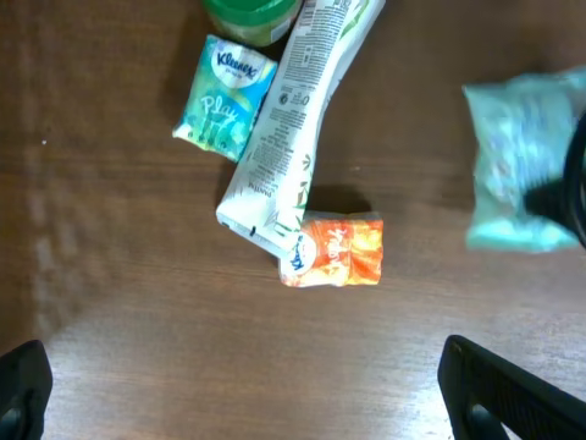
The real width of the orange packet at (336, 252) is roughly 2.4 in.
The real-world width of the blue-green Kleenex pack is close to 1.9 in.
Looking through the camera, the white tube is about 10.1 in away.
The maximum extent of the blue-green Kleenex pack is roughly 2.9 in.
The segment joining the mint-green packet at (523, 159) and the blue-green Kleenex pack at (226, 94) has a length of 7.8 in.
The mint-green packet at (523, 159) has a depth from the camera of 10.0 in.
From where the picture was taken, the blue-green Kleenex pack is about 10.5 in away.
